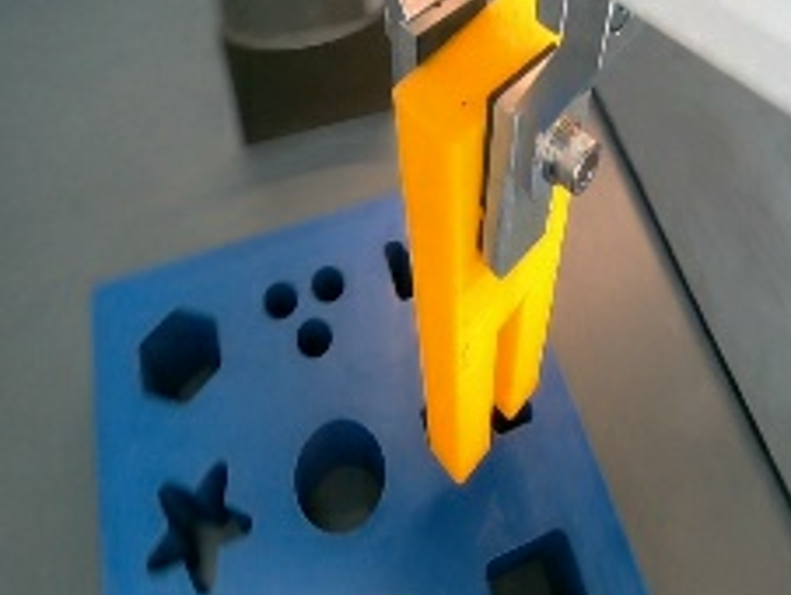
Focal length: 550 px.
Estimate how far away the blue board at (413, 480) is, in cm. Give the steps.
Physical size ≈ 23.6 cm
Edge pixels: (103, 492), (600, 473)
Size in the image = sqrt((600 - 103)^2 + (492 - 473)^2) = 497 px
Distance = focal length * physical size / size in the image = 550 * 23.6 / 497 = 26.1 cm
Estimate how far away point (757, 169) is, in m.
0.363
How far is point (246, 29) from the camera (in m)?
0.438
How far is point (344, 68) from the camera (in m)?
0.393
